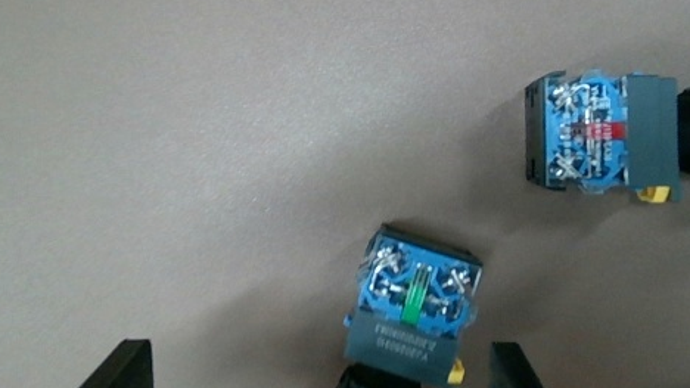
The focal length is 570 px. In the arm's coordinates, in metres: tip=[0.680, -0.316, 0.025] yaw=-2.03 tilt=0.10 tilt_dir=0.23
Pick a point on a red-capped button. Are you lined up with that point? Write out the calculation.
Red-capped button: pixel (398, 366)
Where the gripper would land: (335, 315)
Offset right in the picture ≈ 0.022 m
Offset up in the picture ≈ -0.006 m
Picture right, in the arm's axes = (cos(yaw), sin(yaw)) = (cos(-2.03), sin(-2.03)) = (-0.443, -0.896)
Picture up, in the arm's axes = (-sin(yaw), cos(yaw)) = (0.896, -0.443)
Move = offset right × picture right + offset up × picture up = 0.022 × (-0.443, -0.896) + (-0.006) × (0.896, -0.443) = (-0.015, -0.017) m
Target = tip + move = (0.680, -0.316) + (-0.015, -0.017) = (0.665, -0.333) m
Length of the move = √((-0.015)² + (-0.017)²) = 0.023 m
Lined up (within 0.02 m)? 0.023 ≥ 0.02, so no
